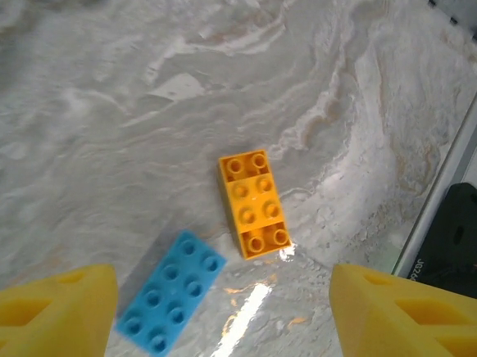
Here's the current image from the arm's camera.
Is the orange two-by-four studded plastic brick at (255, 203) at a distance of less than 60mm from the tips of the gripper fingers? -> no
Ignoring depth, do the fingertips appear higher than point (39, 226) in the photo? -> no
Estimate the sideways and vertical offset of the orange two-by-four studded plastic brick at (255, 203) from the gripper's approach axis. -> right 20mm / down 37mm
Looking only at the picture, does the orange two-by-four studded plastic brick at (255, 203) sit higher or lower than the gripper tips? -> higher
